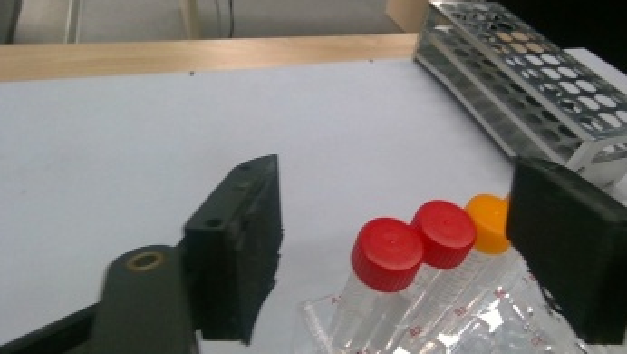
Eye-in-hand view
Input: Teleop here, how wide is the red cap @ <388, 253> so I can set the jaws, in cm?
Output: 1.9 centimetres
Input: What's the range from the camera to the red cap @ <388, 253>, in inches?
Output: 4.5 inches
